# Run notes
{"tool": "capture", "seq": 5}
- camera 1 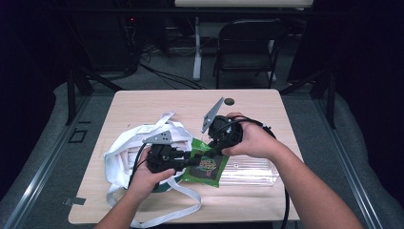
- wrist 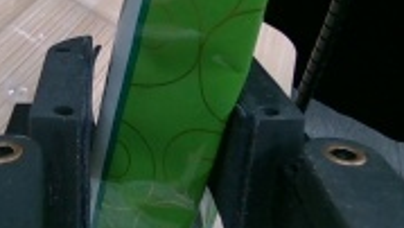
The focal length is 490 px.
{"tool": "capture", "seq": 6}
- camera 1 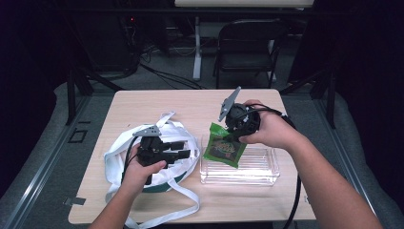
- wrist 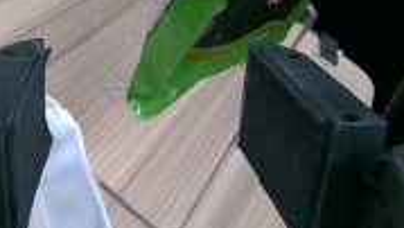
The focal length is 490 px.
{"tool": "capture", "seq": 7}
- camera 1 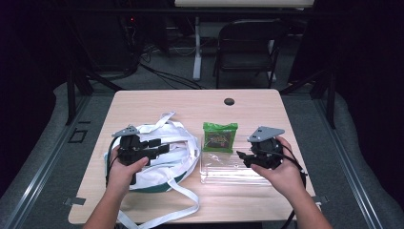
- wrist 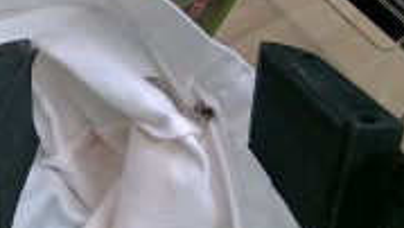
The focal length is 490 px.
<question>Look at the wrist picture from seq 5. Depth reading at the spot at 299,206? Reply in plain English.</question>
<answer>Roughly 8.0 centimeters.</answer>
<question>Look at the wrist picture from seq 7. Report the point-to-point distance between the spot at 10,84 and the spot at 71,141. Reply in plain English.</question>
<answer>It comes to 15.9 centimeters.</answer>
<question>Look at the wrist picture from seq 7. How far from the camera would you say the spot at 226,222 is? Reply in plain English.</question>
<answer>20.7 centimeters, roughly.</answer>
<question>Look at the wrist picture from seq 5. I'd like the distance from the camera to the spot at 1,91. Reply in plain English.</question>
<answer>30.5 centimeters or so.</answer>
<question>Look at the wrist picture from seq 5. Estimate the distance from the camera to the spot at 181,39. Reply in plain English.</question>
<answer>It's 8.0 centimeters away.</answer>
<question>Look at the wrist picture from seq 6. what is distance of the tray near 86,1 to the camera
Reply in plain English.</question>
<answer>38.1 centimeters or so.</answer>
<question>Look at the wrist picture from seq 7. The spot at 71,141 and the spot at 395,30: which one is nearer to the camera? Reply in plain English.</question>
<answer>The spot at 71,141 is closer.</answer>
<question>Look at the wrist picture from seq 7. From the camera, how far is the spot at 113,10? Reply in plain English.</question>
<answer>Estimated at 21.5 centimeters.</answer>
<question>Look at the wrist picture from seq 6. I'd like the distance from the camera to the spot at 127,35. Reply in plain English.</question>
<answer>Around 38.2 centimeters.</answer>
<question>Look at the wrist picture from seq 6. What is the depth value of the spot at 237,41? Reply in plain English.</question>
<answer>About 19.5 centimeters from the camera.</answer>
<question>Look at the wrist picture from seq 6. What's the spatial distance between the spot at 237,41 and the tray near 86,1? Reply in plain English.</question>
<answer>roughly 22.3 centimeters</answer>
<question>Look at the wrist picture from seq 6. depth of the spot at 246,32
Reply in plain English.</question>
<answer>Somewhere near 19.8 centimeters.</answer>
